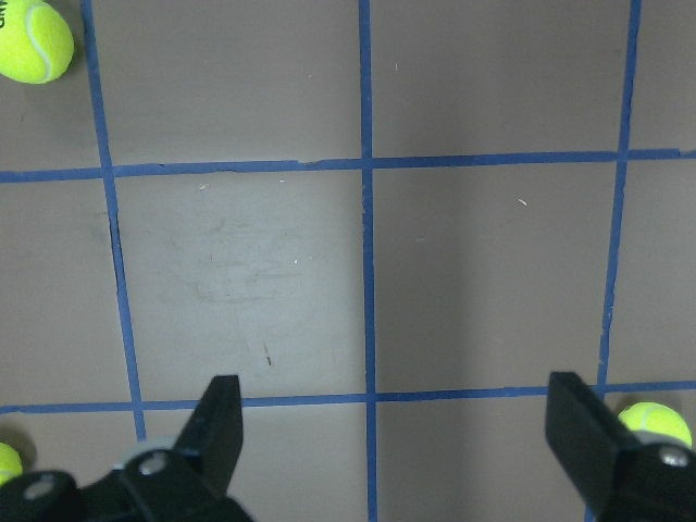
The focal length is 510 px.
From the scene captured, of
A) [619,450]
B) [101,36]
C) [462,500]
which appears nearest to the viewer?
[619,450]

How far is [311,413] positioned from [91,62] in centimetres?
39.9

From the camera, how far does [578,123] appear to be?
477mm

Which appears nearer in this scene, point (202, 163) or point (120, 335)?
point (202, 163)

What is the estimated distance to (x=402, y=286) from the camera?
51.0cm

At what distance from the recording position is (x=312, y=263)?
50.2 cm

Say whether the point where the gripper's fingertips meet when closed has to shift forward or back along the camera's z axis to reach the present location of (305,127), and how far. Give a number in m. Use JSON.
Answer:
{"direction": "forward", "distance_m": 0.313}

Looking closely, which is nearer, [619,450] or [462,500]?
[619,450]

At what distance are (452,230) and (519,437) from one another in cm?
24.4

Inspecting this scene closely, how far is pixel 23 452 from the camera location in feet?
1.775

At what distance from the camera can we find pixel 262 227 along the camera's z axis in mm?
493

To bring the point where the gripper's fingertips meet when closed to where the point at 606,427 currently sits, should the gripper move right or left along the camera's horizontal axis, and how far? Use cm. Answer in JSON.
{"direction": "right", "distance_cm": 4.3}

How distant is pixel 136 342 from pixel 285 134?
25.9cm

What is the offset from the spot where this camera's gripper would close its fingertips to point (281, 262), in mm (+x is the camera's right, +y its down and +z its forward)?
(-86, -35, 342)

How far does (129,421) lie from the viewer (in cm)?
53.6

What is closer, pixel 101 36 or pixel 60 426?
pixel 101 36

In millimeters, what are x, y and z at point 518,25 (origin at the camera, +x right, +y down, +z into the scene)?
(145, -210, 456)

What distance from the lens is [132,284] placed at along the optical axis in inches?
19.79

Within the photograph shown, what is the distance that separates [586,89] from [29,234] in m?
0.545

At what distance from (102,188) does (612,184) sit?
488mm

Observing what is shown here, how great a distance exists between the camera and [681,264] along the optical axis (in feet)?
1.681

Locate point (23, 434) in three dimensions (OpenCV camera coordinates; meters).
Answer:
(-0.354, 0.186, 0.537)

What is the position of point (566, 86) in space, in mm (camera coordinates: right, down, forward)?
(193, -159, 469)

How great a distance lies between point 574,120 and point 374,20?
20.7 cm

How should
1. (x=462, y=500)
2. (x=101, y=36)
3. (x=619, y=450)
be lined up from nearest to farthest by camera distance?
(x=619, y=450) → (x=101, y=36) → (x=462, y=500)

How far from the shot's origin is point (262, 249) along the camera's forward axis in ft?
1.634

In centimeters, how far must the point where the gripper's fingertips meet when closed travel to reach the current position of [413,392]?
39.5
